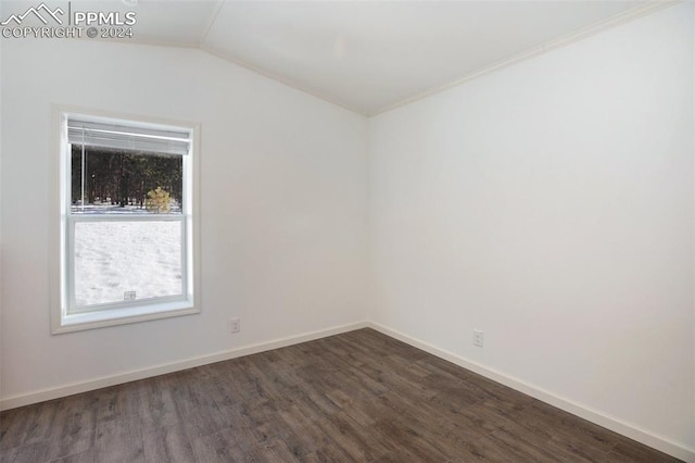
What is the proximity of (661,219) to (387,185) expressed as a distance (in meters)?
2.36

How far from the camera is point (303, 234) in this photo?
11.8 ft

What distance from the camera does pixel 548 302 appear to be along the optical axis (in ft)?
7.97

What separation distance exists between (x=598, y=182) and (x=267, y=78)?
9.51 ft

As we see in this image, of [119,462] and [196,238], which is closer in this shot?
[119,462]

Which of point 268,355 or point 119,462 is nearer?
point 119,462

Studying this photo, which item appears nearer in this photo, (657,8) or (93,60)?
(657,8)

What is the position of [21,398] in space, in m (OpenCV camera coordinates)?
(-2.25, 1.15, 2.34)

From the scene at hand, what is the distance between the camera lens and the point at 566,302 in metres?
2.33

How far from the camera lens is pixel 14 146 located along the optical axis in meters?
2.30

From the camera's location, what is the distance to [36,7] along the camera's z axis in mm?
2152

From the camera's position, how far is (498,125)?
2.73 meters

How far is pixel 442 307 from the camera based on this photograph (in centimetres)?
322

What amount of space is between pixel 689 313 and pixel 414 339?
2.13 meters

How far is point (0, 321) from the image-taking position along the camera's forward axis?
90.1 inches

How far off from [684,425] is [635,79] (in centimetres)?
197

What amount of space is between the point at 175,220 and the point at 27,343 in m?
1.31

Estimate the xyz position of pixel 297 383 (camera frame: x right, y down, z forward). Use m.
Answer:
(-0.41, 1.22, 2.73)

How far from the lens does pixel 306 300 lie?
3.64m

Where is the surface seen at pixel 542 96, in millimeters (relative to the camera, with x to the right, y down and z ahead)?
(1400, -971, 2447)

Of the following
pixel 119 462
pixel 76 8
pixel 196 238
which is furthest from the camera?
pixel 196 238

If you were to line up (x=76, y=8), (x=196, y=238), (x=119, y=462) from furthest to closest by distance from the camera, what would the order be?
(x=196, y=238) → (x=76, y=8) → (x=119, y=462)

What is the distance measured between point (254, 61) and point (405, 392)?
3.11 m
